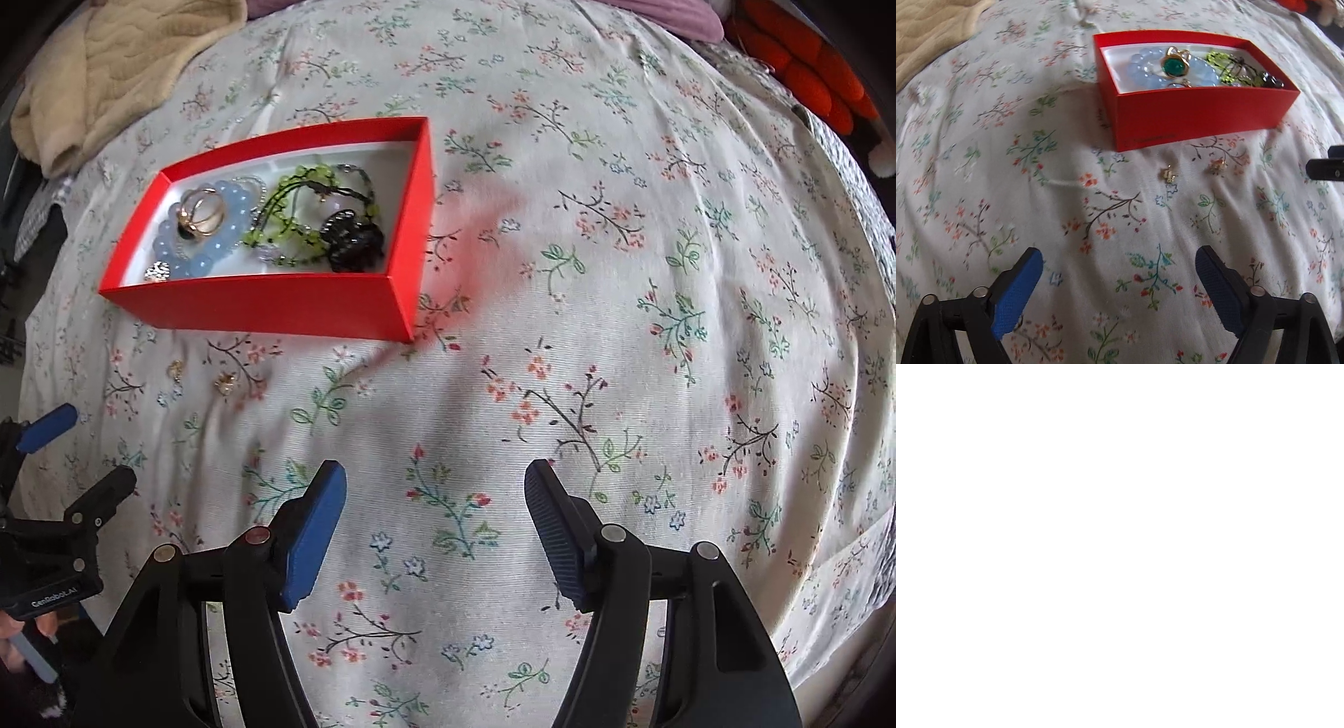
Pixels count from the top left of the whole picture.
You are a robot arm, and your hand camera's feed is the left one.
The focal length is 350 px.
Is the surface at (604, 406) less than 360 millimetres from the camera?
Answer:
Yep.
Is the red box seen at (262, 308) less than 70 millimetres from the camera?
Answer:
Nope.
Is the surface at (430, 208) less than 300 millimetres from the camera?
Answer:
Yep.
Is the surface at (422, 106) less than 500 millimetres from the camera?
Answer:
Yep.
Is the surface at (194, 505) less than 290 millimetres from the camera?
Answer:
Yep.
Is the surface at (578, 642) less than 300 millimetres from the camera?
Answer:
Yep.
